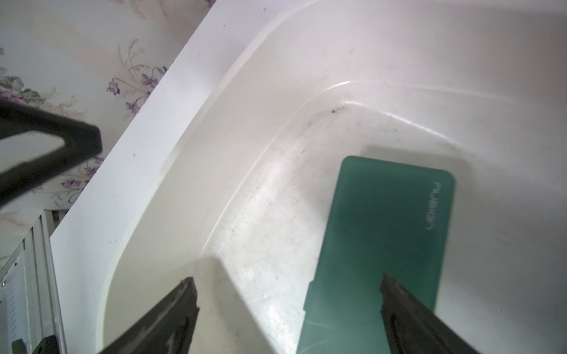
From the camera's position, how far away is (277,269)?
0.562ft

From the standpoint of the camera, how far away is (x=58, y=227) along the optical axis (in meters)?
0.329

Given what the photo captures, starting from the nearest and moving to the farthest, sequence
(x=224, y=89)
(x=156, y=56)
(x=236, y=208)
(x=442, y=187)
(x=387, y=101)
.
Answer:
(x=442, y=187), (x=224, y=89), (x=387, y=101), (x=236, y=208), (x=156, y=56)

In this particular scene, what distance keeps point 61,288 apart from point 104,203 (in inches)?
5.30

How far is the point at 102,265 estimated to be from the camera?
0.267 metres

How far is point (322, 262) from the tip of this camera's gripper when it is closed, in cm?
4.5

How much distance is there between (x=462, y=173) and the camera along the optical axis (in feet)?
0.441

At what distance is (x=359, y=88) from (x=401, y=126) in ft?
0.160

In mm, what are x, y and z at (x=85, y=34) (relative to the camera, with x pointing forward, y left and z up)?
(292, 291, 194)

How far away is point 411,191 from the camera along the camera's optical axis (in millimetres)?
123

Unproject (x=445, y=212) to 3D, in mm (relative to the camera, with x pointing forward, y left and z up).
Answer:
(113, -93, -20)

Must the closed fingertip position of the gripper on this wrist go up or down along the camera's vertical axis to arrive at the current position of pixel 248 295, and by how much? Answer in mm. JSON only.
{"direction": "down", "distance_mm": 48}

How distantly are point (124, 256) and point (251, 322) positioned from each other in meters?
0.111

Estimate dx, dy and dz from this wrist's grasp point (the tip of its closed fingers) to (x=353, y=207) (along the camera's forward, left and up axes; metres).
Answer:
(0.040, -0.043, 0.031)

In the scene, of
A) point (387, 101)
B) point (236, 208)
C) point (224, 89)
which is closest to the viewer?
point (224, 89)

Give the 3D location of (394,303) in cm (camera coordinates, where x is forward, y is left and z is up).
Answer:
(8.5, -4.8, -5.1)

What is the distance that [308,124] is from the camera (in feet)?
0.618

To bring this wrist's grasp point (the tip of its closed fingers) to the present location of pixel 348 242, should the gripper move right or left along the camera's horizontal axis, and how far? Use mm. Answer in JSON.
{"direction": "right", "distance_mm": 38}

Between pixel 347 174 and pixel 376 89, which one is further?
pixel 376 89

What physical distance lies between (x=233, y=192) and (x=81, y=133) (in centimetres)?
12.3

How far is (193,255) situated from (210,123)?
0.129 m

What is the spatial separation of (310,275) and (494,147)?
15.3 centimetres

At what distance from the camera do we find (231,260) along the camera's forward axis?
0.624ft

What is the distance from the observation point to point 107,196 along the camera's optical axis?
0.294m

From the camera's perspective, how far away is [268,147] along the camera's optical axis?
200 mm

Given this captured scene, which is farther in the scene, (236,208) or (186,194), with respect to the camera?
(236,208)

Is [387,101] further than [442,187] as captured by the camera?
Yes
